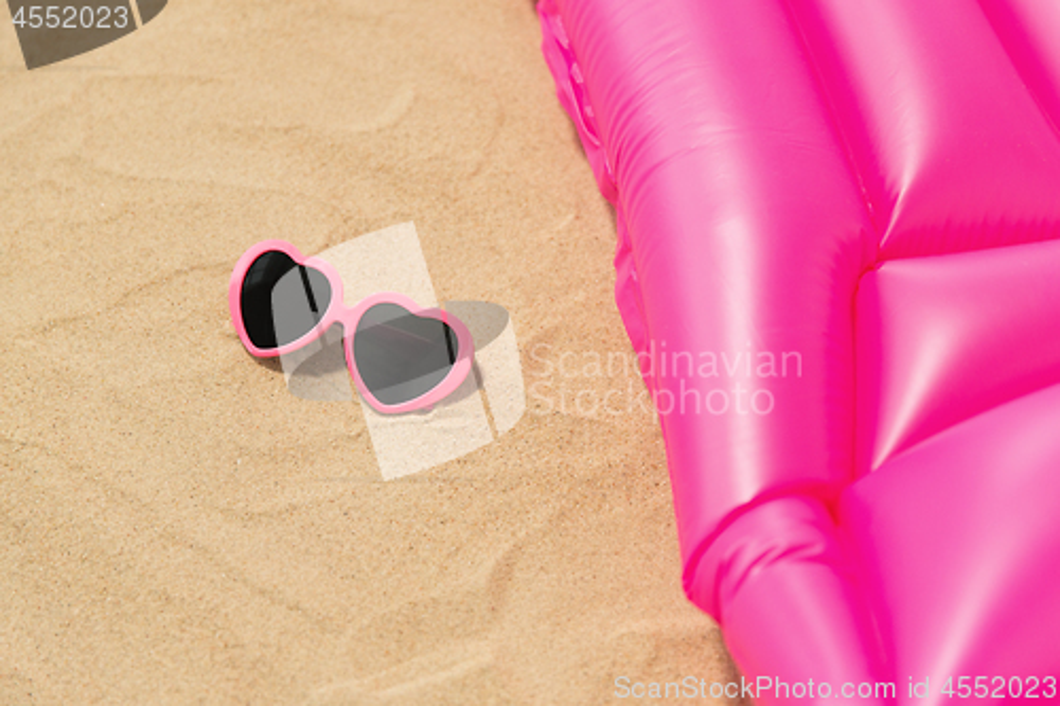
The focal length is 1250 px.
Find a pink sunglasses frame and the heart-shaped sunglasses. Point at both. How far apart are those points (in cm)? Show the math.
Pink sunglasses frame: pixel (350, 325), depth ≈ 70.3 cm
Heart-shaped sunglasses: pixel (372, 327), depth ≈ 69.9 cm
Difference across the image ≈ 1.2 cm
Depth difference = 70.3 − 69.9 = 0.4 cm
Total distance = √(difference across the image² + depth difference²) = √(1.2² + 0.4²) = 1.3 cm
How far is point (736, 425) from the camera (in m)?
0.57
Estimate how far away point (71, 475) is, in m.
0.68
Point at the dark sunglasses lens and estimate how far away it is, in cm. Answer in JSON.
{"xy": [401, 353], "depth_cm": 69.4}
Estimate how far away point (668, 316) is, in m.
0.60
